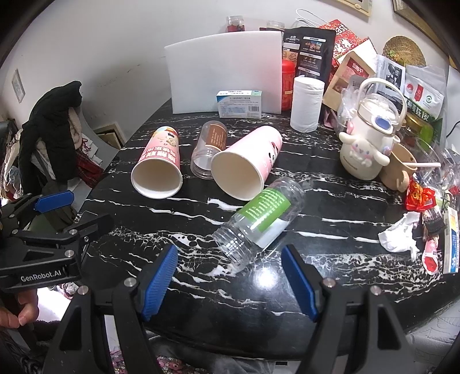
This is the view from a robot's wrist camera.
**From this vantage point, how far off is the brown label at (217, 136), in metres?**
Somewhere near 0.318 metres.

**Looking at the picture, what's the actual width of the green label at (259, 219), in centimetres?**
Around 3.9 centimetres across.

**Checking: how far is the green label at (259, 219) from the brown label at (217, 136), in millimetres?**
Roughly 192 millimetres in a straight line.

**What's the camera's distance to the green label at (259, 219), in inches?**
That's 7.9 inches.

